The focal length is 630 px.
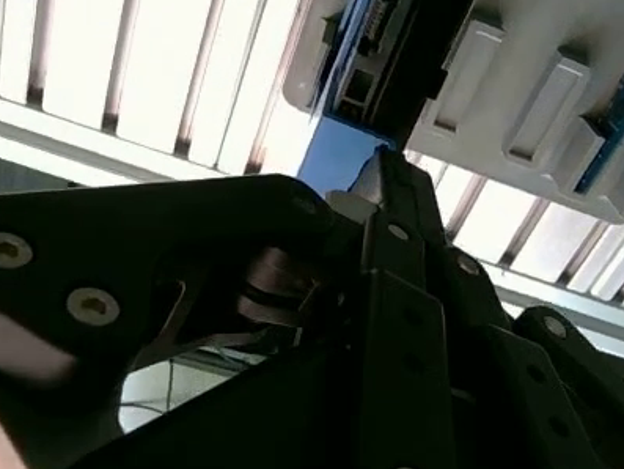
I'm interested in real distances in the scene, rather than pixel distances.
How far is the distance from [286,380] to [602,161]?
259 millimetres

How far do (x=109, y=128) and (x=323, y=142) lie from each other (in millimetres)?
213

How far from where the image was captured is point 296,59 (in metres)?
0.31

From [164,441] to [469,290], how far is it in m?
0.07

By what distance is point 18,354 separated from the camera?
2.90 inches

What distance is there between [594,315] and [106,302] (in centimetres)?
36.8

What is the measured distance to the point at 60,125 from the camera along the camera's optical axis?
341 millimetres

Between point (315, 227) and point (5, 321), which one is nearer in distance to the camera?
point (5, 321)

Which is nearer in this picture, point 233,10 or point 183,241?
point 183,241

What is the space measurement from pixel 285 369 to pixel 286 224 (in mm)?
31

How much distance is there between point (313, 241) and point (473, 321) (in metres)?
0.03

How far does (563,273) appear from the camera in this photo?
0.37 metres

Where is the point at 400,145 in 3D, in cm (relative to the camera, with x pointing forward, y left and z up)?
(16.7, -2.4, 2.4)

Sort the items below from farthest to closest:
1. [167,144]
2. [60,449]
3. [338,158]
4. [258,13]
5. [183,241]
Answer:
[167,144] > [258,13] > [338,158] > [183,241] > [60,449]

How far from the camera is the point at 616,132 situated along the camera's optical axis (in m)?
0.29

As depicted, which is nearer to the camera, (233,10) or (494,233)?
(233,10)

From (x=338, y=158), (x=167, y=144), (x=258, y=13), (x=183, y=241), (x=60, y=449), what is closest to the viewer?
(x=60, y=449)

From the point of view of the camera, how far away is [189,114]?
1.099 ft

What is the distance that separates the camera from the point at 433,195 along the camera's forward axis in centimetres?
14.9

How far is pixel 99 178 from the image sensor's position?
357mm

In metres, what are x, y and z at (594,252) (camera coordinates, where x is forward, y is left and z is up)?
(0.358, -0.167, -0.011)

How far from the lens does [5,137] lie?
1.138ft

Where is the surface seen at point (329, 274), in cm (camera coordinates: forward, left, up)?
(11.4, -0.3, -0.7)
